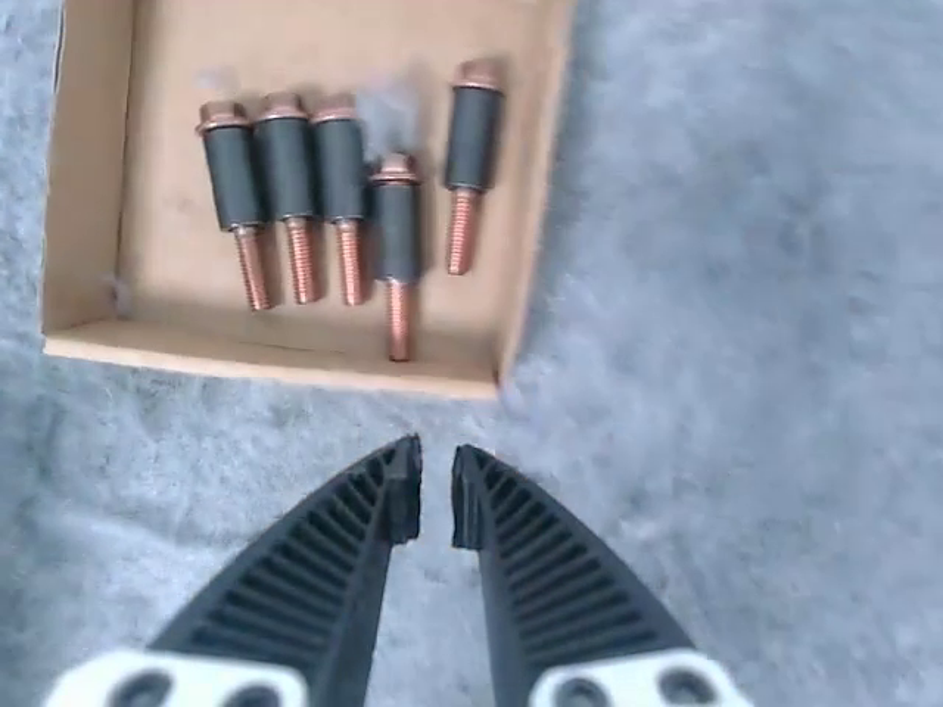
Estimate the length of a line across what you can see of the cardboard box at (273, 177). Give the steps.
True size ~ 16.3 cm
Opposite edges: (50, 158), (544, 201)
Size in pixels = sqrt((544 - 50)**2 + (201 - 158)**2) = 496 px
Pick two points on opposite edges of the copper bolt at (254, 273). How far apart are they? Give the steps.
True size ~ 3.2 cm
Opposite edges: (245, 227), (261, 309)
Size in pixels = sqrt((261 - 245)**2 + (309 - 227)**2) = 84 px
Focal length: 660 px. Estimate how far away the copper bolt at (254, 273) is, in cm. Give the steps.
Distance from the camera = focal length * true size / size in pixels = 660 * 3.2 / 84 = 25.1 cm
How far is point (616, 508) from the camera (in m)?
0.266
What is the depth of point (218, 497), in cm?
26.5
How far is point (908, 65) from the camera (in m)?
0.265
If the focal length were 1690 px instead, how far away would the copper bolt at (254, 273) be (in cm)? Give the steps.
Distance from the camera = focal length * true size / size in pixels = 1690 * 3.2 / 84 = 64.4 cm
